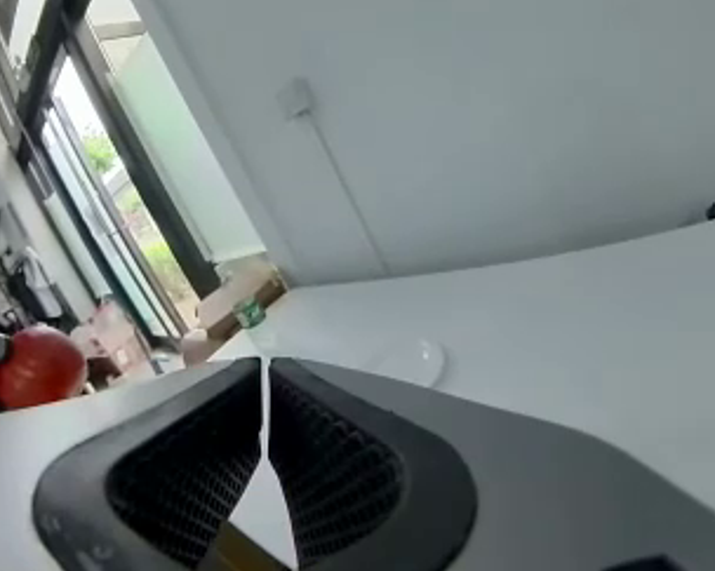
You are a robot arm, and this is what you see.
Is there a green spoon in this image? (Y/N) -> N
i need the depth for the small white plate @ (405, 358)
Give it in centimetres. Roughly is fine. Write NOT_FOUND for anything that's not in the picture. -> 60
